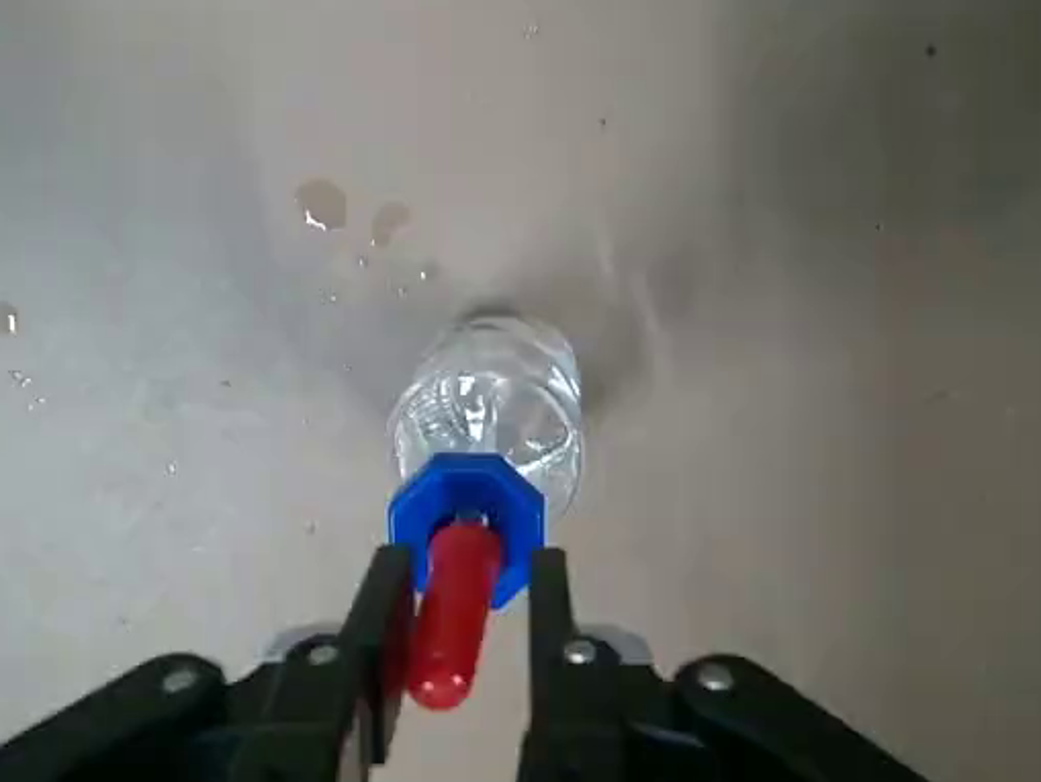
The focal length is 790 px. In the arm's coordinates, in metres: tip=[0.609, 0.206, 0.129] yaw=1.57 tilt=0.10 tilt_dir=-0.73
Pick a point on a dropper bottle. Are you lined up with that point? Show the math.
Dropper bottle: at (483, 408)
Spot straight below the gripper: (474, 586)
Offset right in the image ≈ -0.004 m
Offset up in the image ≈ 0.019 m
Image right, in the arm's axes = (cos(yaw), sin(yaw)) = (cos(1.57), sin(1.57)) = (0.001, 1.000)
Image up, in the arm's axes = (-sin(yaw), cos(yaw)) = (-1.000, 0.001)
Move = offset right × image right + offset up × image up = -0.004 × (0.001, 1.000) + 0.019 × (-1.000, 0.001) = (-0.019, -0.004) m
Goal = tip + move = (0.609, 0.206) + (-0.019, -0.004) = (0.590, 0.202) m
Length of the move = √((-0.019)² + (-0.004)²) = 0.019 m
Lined up (within 0.02 m)? 0.019 < 0.02, so yes
